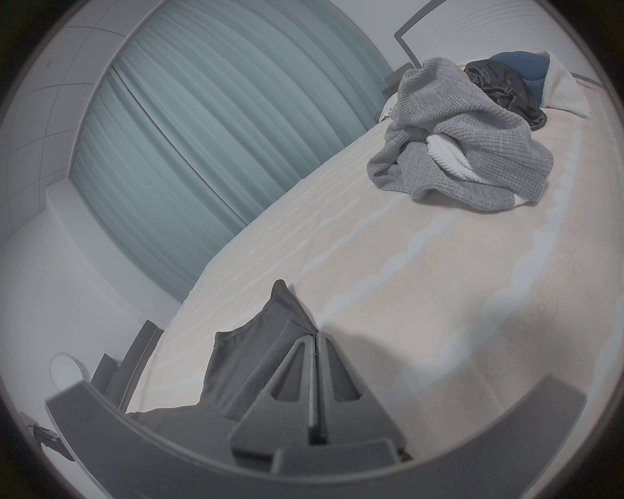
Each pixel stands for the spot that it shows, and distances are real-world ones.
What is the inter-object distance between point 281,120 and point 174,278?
2.080 metres

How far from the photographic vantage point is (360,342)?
99mm

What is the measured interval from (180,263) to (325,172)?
1.857m

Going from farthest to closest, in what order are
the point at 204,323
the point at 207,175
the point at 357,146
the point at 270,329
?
the point at 207,175 → the point at 357,146 → the point at 204,323 → the point at 270,329

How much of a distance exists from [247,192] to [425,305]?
1371 mm

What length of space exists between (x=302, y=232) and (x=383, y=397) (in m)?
0.268

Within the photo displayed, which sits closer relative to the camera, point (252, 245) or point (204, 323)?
point (204, 323)

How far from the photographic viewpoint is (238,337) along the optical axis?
17.3cm

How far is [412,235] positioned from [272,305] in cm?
15.8

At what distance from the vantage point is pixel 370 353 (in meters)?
0.090

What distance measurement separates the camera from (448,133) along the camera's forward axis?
0.102 metres

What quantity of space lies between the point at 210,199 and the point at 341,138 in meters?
1.141

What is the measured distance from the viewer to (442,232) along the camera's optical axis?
0.113m

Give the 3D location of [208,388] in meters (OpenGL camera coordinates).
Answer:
(-0.114, -0.153, -0.133)

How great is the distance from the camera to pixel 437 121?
0.112 metres

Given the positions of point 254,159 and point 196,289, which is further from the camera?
point 254,159

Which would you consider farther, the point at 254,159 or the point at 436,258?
the point at 254,159

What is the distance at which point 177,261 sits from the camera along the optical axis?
1.576 metres

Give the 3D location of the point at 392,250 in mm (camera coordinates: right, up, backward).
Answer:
(71, -1, -138)

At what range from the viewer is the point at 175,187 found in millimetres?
1173

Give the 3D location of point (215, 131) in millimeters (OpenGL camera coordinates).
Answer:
(-709, 871, -983)

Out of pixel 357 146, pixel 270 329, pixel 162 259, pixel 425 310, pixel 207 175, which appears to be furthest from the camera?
pixel 162 259

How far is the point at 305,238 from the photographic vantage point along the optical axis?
0.918 feet
